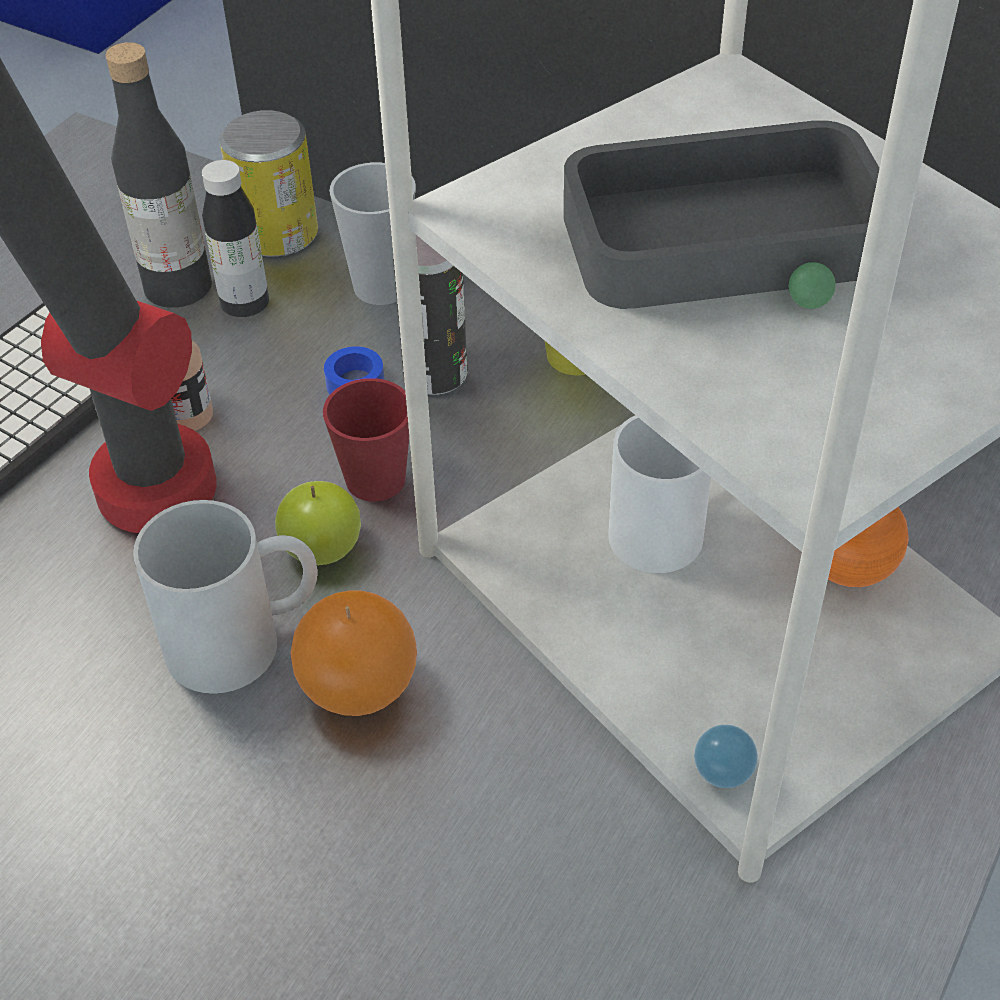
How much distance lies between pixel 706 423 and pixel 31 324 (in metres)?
0.72

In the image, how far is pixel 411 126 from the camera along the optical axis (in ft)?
5.45

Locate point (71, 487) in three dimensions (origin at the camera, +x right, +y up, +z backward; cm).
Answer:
(-33.3, 1.0, -117.3)

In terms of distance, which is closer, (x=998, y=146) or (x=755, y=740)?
(x=755, y=740)

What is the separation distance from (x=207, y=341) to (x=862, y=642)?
602 millimetres

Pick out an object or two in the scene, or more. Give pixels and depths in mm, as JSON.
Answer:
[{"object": "bottle", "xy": [155, 187], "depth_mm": 1222}]

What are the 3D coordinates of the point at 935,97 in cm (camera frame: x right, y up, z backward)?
(15.1, 14.0, -52.5)

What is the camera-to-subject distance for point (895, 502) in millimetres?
737

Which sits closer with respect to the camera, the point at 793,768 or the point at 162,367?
the point at 793,768

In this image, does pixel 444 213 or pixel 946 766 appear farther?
pixel 946 766

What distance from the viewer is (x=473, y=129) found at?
1.62 meters

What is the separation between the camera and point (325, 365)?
4.048ft

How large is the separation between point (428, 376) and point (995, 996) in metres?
1.01

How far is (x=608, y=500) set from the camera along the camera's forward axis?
44.74 inches

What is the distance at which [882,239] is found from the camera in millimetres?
568

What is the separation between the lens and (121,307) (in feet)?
3.28

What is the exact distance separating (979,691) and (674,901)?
0.27m

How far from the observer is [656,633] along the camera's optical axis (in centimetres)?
105.2
